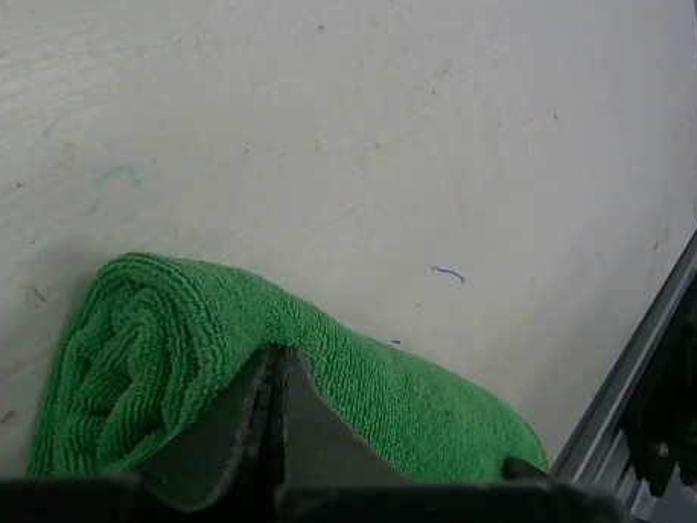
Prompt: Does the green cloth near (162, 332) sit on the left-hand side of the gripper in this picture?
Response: yes

